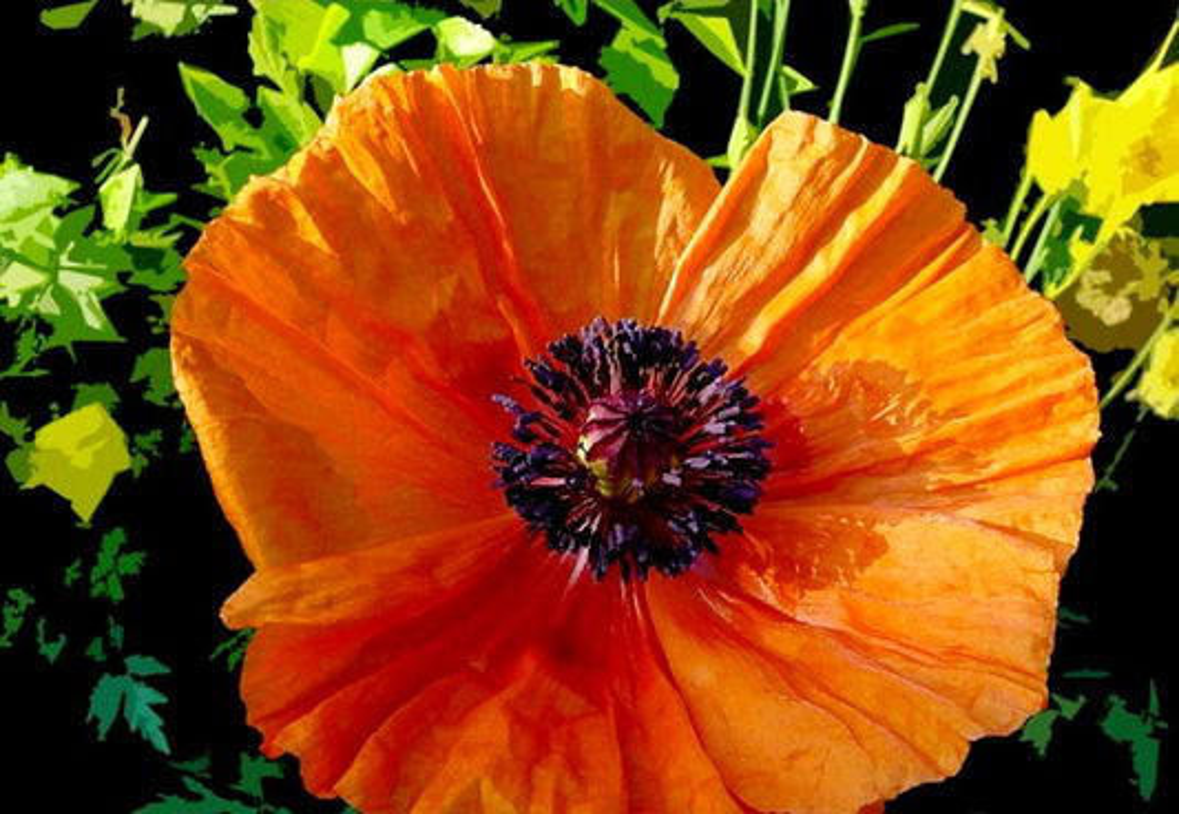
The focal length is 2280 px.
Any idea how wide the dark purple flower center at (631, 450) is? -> 3.4 centimeters
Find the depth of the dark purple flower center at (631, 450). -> 29.5 centimeters
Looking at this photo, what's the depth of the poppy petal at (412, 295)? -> 28.7 centimeters
